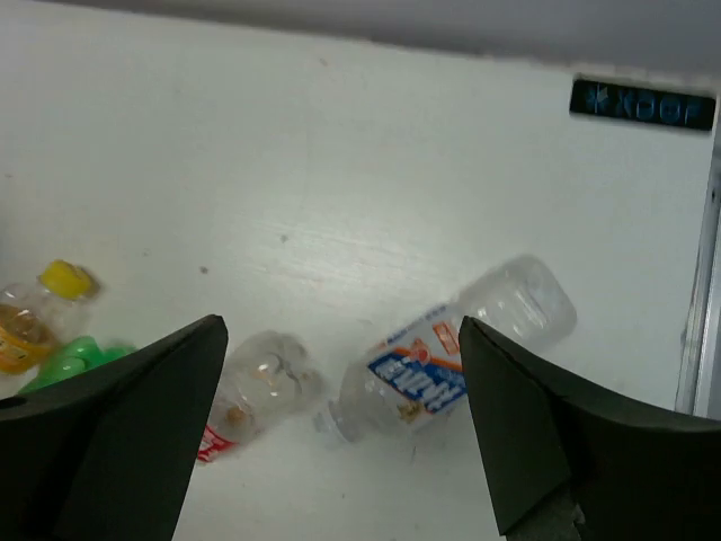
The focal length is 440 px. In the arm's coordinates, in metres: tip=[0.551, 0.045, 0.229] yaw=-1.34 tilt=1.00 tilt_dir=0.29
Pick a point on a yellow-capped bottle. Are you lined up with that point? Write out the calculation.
Yellow-capped bottle: at (41, 312)
Where the gripper would land, going straight down: (379, 326)
Error right in the picture ~ -0.290 m
Error up in the picture ~ 0.009 m
Picture right, in the arm's axes = (cos(yaw), sin(yaw)) = (cos(-1.34), sin(-1.34)) = (0.229, -0.973)
Picture up, in the arm's axes = (-sin(yaw), cos(yaw)) = (0.973, 0.229)
Move = error right * picture right + error up * picture up = -0.290 * (0.229, -0.973) + 0.009 * (0.973, 0.229) = (-0.058, 0.284) m
New position = tip + move = (0.551, 0.045) + (-0.058, 0.284) = (0.493, 0.329) m
Distance to move = sqrt((-0.058)**2 + 0.284**2) = 0.290 m
Lined up (within 0.02 m)? 0.290 >= 0.02, so no
